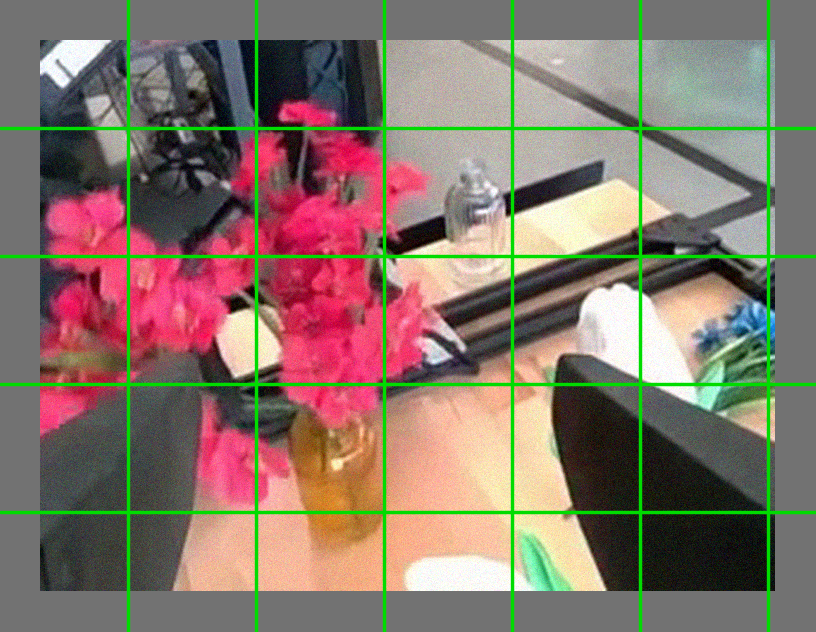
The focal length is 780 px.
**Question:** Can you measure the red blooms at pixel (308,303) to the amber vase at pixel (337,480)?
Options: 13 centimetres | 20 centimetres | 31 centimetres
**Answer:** 20 centimetres

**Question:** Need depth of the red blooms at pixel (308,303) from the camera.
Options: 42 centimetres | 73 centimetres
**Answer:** 42 centimetres

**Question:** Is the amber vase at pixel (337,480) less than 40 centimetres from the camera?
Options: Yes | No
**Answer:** No

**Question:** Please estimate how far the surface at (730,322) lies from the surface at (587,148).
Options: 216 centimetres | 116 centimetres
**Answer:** 216 centimetres

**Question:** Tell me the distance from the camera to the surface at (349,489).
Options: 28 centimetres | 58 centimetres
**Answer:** 58 centimetres

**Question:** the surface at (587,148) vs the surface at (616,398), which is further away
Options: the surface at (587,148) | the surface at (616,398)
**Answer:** the surface at (587,148)

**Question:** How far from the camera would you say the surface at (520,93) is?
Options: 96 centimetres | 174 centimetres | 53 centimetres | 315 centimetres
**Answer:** 315 centimetres

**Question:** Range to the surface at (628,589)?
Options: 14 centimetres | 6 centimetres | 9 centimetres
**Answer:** 9 centimetres

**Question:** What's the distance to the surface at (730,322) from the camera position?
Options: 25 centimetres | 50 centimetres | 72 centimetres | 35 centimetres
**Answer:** 72 centimetres

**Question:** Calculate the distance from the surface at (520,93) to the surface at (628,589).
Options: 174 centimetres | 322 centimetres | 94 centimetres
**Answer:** 322 centimetres

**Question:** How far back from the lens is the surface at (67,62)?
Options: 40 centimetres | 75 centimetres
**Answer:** 40 centimetres

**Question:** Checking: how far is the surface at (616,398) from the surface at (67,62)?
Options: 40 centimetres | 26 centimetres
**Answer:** 40 centimetres

